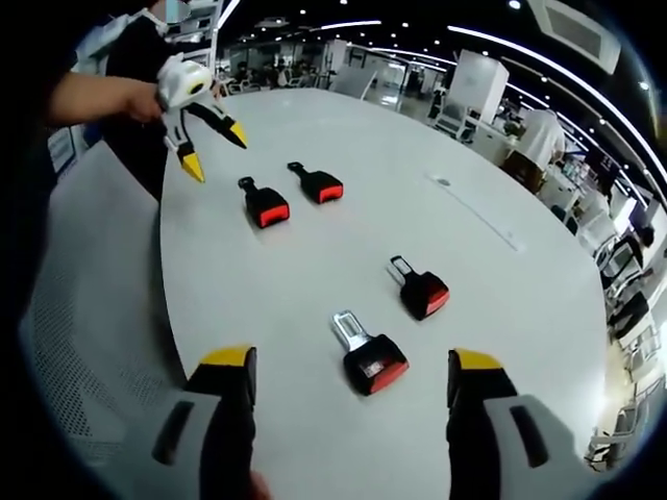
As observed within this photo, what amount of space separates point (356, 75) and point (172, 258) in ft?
6.202

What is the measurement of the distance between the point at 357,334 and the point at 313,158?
40.3cm

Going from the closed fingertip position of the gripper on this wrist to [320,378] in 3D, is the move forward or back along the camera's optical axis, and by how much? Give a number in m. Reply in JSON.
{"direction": "forward", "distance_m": 0.058}

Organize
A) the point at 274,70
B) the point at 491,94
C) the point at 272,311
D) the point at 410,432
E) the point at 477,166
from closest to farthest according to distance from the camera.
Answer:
1. the point at 410,432
2. the point at 272,311
3. the point at 477,166
4. the point at 491,94
5. the point at 274,70

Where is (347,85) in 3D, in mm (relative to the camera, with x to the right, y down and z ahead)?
(50, -1371, 1416)

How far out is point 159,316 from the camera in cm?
19.3

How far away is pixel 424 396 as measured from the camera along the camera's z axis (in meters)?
0.179

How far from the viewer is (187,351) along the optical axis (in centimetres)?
17.2

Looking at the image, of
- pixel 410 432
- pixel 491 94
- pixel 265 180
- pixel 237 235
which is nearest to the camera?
pixel 410 432

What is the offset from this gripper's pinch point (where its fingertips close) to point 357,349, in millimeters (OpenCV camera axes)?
(11, 26, 63)

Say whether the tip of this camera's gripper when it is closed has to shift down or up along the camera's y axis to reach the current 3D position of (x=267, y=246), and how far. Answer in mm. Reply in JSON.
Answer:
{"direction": "up", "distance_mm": 72}

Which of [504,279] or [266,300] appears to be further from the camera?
[504,279]

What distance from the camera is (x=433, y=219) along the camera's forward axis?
1.231 ft

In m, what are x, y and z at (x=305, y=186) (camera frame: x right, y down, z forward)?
(-0.061, -0.115, 0.364)

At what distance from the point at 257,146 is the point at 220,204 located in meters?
0.258

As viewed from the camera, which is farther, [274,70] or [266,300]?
[274,70]

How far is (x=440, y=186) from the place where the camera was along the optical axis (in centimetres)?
47.2

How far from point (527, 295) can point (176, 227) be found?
0.612 metres

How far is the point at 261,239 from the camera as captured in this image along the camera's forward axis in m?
0.288

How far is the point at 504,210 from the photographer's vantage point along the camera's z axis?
1.554 ft

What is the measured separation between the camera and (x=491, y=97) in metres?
2.842

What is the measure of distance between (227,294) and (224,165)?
33.9 cm

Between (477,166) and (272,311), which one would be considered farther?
(477,166)

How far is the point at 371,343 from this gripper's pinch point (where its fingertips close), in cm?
7.2

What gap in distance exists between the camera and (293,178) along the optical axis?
401 mm

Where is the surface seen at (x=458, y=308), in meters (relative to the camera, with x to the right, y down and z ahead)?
(0.153, 0.072, 0.255)

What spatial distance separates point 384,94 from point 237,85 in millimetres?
3687
